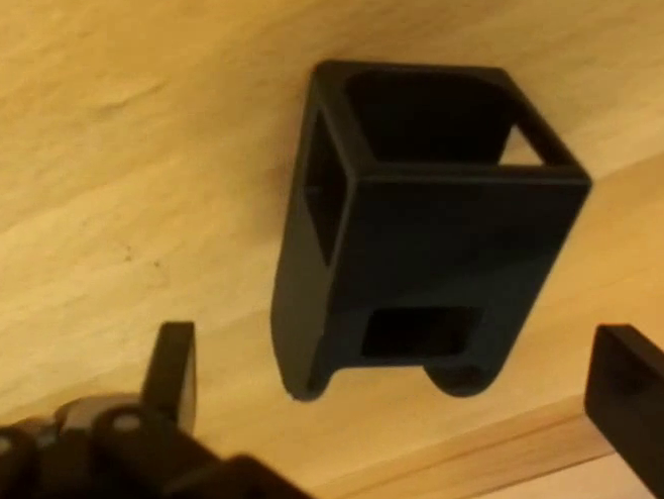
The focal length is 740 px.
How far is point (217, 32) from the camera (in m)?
0.15
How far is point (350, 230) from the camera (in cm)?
13.4
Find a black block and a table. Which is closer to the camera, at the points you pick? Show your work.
Black block: at (429, 246), depth ≈ 13.9 cm
Table: at (40, 221), depth ≈ 17.9 cm
Compare the depths: 13.9 < 17.9
Closer to the camera: black block
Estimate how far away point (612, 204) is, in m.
0.20
